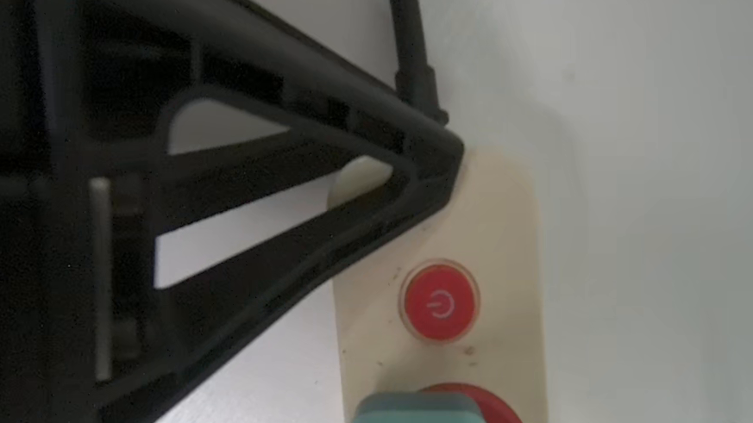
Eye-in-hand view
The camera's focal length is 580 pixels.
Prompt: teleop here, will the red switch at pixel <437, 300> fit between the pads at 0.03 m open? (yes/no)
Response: yes

